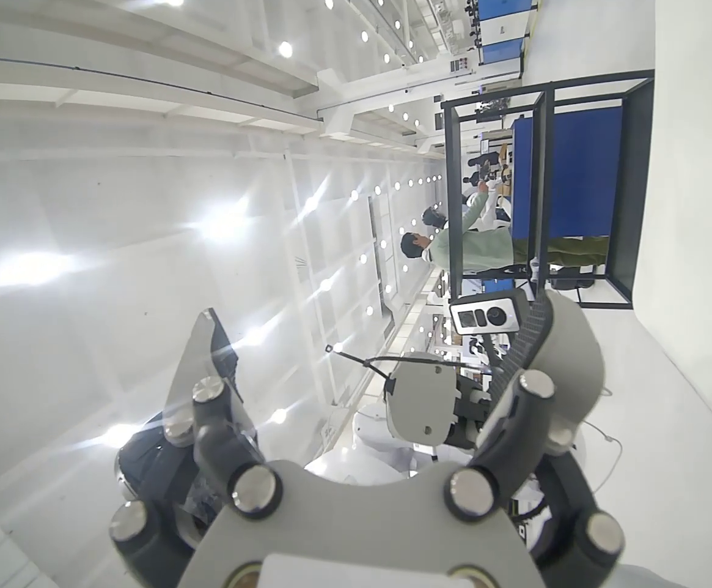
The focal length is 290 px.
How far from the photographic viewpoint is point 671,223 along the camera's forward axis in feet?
1.384

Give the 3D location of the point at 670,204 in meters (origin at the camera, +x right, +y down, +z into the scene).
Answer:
(0.505, -0.143, 0.422)

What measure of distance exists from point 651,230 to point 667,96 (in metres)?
0.221

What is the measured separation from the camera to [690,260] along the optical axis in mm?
378

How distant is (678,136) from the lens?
0.390 metres

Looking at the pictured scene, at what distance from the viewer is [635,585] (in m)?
0.319

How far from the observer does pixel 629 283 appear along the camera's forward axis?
3.692 ft

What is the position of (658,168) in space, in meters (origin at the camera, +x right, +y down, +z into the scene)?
(0.520, -0.215, 0.452)

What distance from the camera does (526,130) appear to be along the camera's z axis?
4.716 feet

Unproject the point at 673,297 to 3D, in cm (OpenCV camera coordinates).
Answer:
(49.8, 0.5, 41.8)

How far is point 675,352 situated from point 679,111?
365mm

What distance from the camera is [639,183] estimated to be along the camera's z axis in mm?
1092

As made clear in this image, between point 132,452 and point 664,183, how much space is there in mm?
962

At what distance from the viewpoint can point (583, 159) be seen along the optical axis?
54.96 inches

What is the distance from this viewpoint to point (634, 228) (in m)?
1.121
